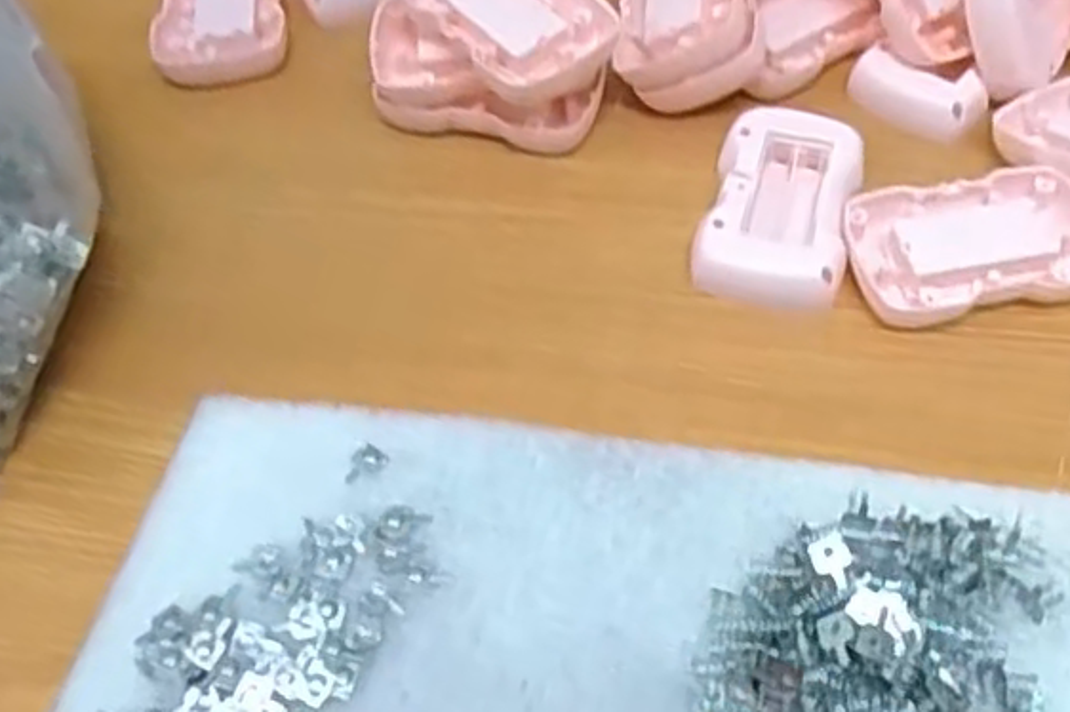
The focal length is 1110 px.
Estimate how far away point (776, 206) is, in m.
0.395
